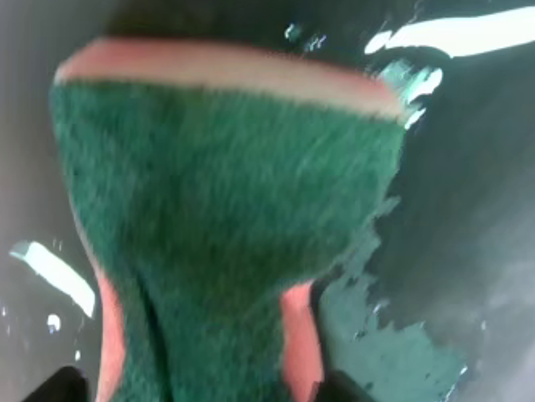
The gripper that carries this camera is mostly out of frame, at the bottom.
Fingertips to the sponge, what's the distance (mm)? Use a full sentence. The sponge is located 43mm from the end effector's fingertips.
